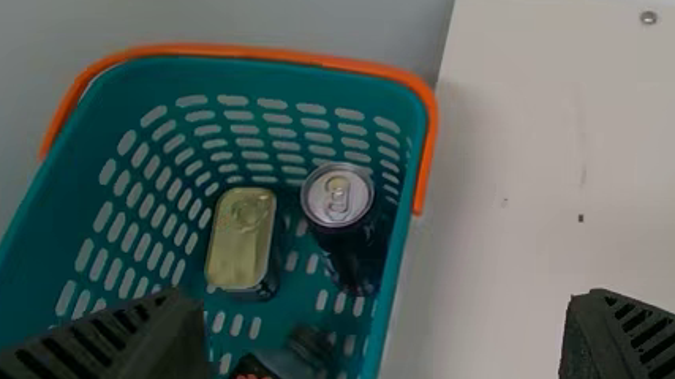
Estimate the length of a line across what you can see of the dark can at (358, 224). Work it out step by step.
Real size ≈ 5.7 cm
Opposite edges: (318, 243), (386, 212)
Size in pixels = √((386 - 318)² + (243 - 212)²) = 75 px
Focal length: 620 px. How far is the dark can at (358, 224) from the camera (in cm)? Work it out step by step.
Distance from the camera = focal length × real size / size in pixels = 620 × 5.7 / 75 = 47.1 cm
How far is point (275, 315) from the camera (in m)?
0.583
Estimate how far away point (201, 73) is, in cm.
49.4
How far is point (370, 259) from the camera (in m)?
0.509
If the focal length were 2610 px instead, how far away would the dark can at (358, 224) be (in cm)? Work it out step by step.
Distance from the camera = focal length × real size / size in pixels = 2610 × 5.7 / 75 = 198.4 cm
